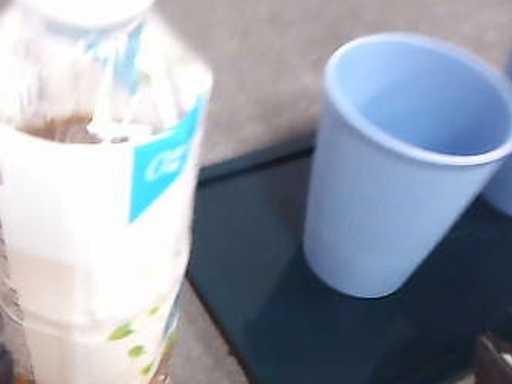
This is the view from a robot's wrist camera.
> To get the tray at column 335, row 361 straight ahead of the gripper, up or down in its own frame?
To aim directly at the tray at column 335, row 361, the end effector must shift, in its own frame, down.
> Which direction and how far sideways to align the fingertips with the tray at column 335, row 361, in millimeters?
Roughly 40mm right.
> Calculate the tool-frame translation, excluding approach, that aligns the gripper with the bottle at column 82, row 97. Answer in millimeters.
It's 38mm left and 36mm up in the gripper's frame.
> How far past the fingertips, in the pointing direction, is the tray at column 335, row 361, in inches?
Something like 6.6in.
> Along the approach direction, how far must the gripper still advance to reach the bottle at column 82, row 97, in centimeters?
Something like 5.0cm.
